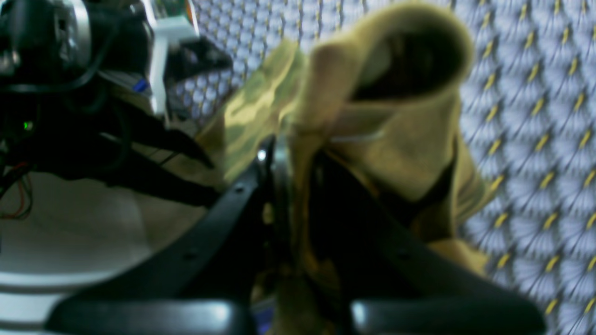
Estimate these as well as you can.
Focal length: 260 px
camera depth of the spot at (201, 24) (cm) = 42.9
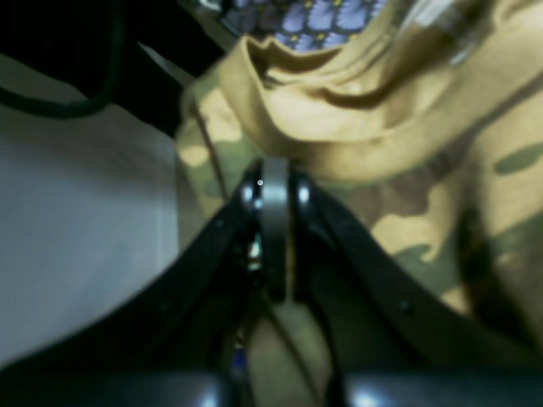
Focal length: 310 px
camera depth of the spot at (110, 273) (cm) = 119.0
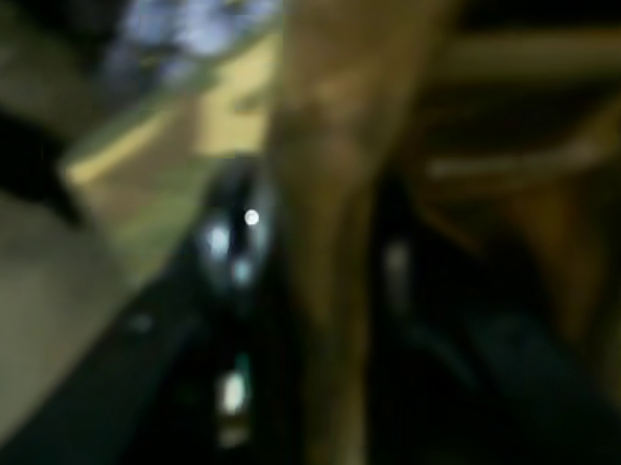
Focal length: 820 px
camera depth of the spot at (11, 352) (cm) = 129.5
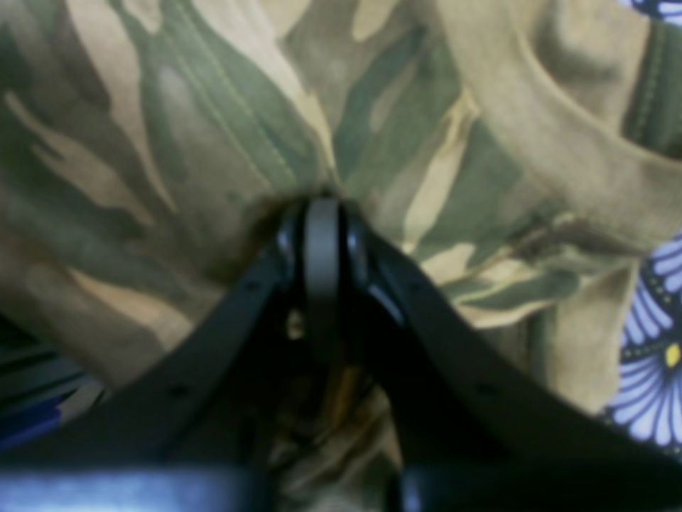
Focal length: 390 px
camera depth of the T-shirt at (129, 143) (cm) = 9.9
